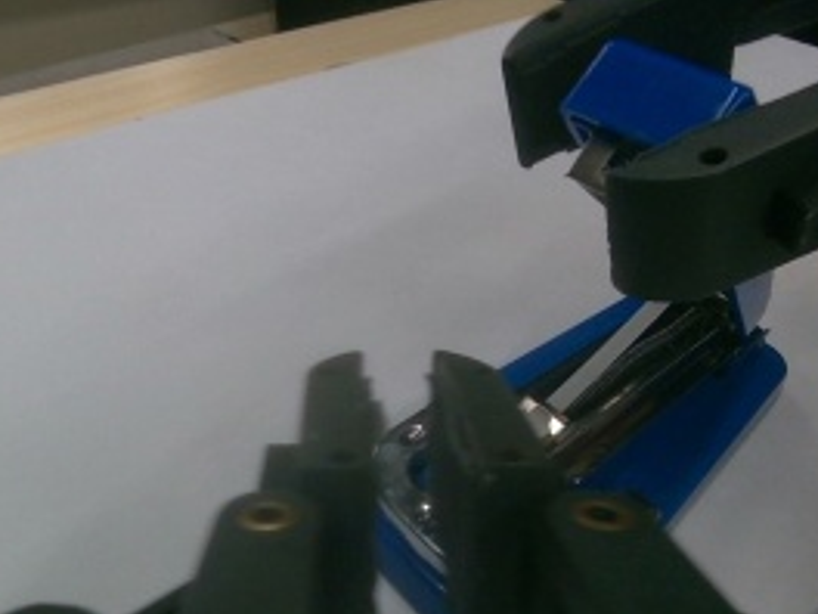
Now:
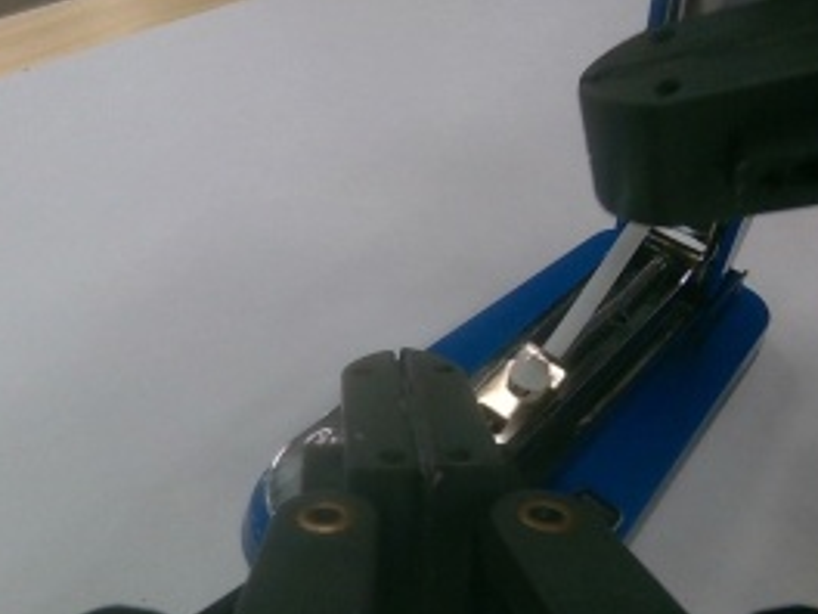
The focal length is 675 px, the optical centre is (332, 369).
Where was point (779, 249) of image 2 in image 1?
[793, 313]
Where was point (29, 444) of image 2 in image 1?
[162, 428]
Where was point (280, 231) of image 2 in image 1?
[364, 270]
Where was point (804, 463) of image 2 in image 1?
[813, 490]
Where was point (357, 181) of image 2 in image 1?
[429, 233]
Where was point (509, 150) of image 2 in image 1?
[559, 216]
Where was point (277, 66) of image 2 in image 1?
[356, 131]
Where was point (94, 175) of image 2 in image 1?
[203, 213]
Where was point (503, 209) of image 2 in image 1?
[555, 265]
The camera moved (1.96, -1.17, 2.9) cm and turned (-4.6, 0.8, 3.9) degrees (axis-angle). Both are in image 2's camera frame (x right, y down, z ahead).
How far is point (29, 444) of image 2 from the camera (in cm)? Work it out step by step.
In image 1: (162, 428)
Lens distortion: small
With the camera's turn undone = (162, 428) rotated by (4.6, -0.8, -3.9) degrees = (155, 386)
Disparity in x = 155 − 29 = 126 px
Pixels from centre = 155 − 332 = -177 px
Depth = (focal length × move right − pixels from centre × move ahead) ÷ disparity = (675 × 1.96 − (-177) × 2.9) ÷ 126 = (1323 − (-513.3)) ÷ 126 = 1836.3 ÷ 126 = 14.6 cm
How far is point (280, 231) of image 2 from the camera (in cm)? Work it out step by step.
In image 1: (364, 270)
Lens distortion: small
With the camera's turn undone = (364, 270) rotated by (4.6, -0.8, -3.9) degrees = (346, 212)
Disparity in x = 346 − 280 = 66 px
Pixels from centre = 346 − 332 = 14 px
Depth = (focal length × move right − pixels from centre × move ahead) ÷ disparity = (675 × 1.96 − 14 × 2.9) ÷ 66 = (1323 − 40.6) ÷ 66 = 1282.4 ÷ 66 = 19.4 cm
